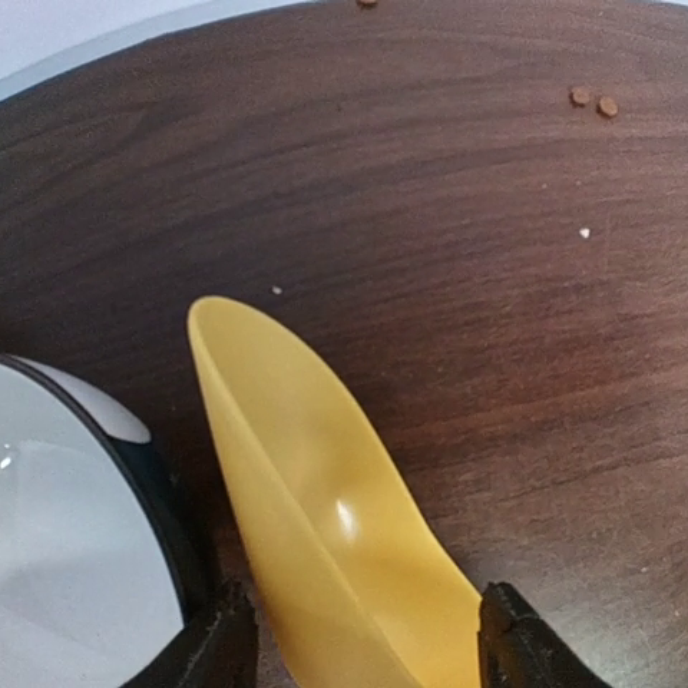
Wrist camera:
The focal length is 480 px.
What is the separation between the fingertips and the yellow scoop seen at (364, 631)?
2.1 centimetres

